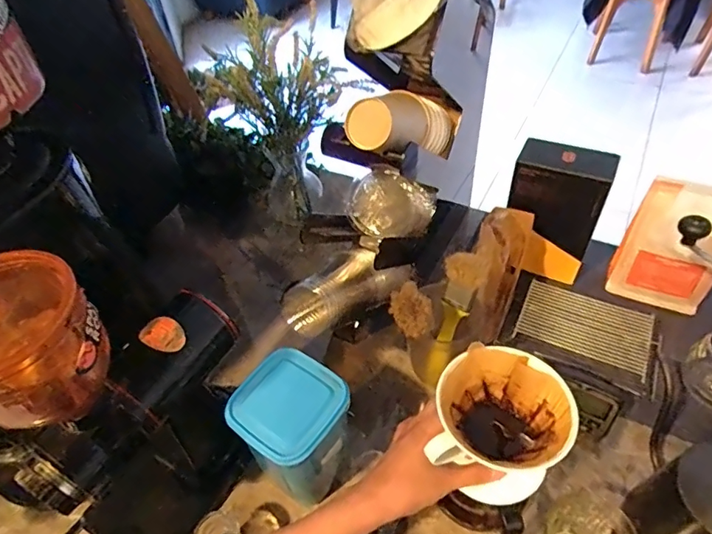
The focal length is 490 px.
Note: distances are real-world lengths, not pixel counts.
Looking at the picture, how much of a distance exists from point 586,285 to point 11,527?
31.96 inches

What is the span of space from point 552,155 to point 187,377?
50.8 centimetres

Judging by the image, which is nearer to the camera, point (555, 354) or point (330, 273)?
point (330, 273)

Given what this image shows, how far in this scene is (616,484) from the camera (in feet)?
1.77

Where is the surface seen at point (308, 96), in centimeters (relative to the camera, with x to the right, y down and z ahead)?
(-7.0, -25.2, 72.2)

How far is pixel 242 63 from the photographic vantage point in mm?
703

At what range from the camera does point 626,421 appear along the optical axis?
0.58 metres

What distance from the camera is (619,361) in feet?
1.97

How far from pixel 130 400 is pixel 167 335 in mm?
65

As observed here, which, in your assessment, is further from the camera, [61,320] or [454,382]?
[454,382]

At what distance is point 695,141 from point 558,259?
1893mm

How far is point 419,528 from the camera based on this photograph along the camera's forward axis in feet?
1.71

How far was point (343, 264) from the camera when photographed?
586 millimetres

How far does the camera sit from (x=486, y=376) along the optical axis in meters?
0.46

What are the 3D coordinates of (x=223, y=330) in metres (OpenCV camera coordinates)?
(-0.136, 0.065, 0.497)

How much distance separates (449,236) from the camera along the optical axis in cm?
84.7

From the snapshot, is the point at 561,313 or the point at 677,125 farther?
the point at 677,125

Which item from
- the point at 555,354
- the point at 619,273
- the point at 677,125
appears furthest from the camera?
the point at 677,125

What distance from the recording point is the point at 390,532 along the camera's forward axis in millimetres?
519

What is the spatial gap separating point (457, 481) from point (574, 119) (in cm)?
232.3

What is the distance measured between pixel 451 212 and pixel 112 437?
0.61 m

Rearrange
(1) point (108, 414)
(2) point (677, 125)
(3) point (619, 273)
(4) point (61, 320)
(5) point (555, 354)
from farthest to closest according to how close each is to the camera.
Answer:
1. (2) point (677, 125)
2. (3) point (619, 273)
3. (5) point (555, 354)
4. (1) point (108, 414)
5. (4) point (61, 320)

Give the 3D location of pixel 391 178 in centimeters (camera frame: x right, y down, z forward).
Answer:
(4.6, -11.5, 64.0)
